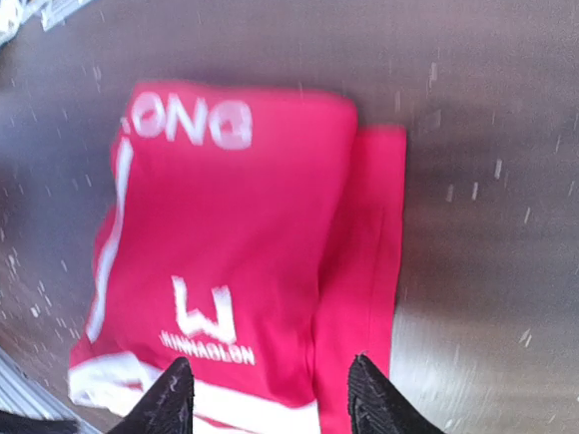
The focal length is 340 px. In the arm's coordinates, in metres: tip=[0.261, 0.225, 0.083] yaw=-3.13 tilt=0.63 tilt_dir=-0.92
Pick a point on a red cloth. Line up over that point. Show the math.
Red cloth: at (217, 273)
Spot straight below the gripper: (328, 315)
Gap right in the picture ≈ -0.050 m
Gap up in the picture ≈ 0.023 m
Picture right, in the arm's axes = (cos(yaw), sin(yaw)) = (cos(-3.13), sin(-3.13)) = (-1.000, -0.012)
Picture up, in the arm's axes = (-sin(yaw), cos(yaw)) = (0.012, -1.000)
Move = gap right · picture right + gap up · picture up = -0.050 · (-1.000, -0.012) + 0.023 · (0.012, -1.000) = (0.050, -0.022) m
New position = tip + move = (0.261, 0.225) + (0.050, -0.022) = (0.311, 0.203) m
Distance to move = √(0.050² + (-0.022)²) = 0.055 m
Already lined up (within 0.02 m)? 0.055 ≥ 0.02, so no
